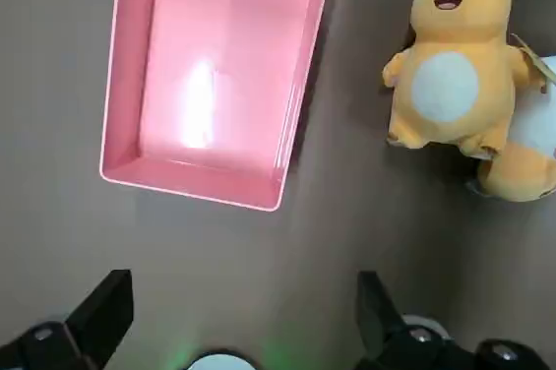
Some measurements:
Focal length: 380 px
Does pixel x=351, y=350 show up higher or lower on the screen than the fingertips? lower
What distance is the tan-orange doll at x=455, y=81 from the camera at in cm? 44.4 centimetres
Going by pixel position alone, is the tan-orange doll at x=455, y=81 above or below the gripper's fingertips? above
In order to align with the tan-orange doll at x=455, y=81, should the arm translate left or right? right
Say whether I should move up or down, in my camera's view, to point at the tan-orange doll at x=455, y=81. up
